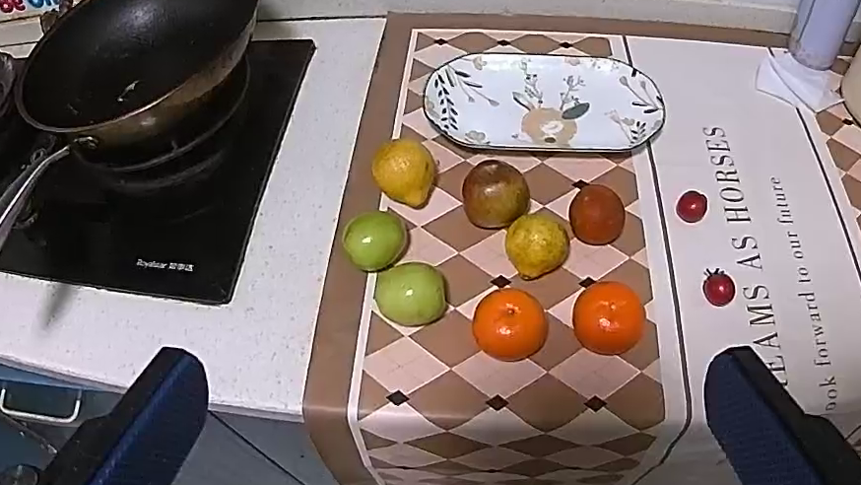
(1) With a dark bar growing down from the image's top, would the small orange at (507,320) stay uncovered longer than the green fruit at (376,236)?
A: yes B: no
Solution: A
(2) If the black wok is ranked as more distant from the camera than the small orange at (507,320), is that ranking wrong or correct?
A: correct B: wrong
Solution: A
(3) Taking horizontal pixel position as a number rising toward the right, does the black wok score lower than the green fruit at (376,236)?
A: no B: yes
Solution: B
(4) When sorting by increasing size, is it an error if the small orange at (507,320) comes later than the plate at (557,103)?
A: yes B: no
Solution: A
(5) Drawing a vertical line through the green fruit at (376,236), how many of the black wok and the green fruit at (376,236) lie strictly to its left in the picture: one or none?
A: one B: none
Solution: A
